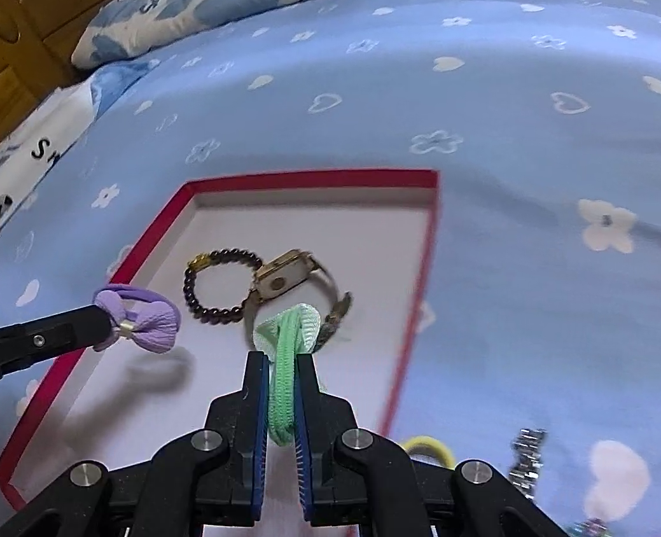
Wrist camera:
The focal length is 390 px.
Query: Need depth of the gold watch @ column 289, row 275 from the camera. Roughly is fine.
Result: approx. 231 millimeters
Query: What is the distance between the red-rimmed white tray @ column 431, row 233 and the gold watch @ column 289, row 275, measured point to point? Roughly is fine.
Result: approx. 88 millimeters
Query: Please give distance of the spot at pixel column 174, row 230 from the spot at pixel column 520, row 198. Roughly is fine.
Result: approx. 263 millimeters
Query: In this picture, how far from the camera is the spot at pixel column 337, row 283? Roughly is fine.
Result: approx. 232 millimeters
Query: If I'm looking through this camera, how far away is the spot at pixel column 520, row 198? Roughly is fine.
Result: approx. 232 millimeters
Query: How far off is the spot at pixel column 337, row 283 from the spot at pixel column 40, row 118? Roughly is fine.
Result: approx. 879 millimeters
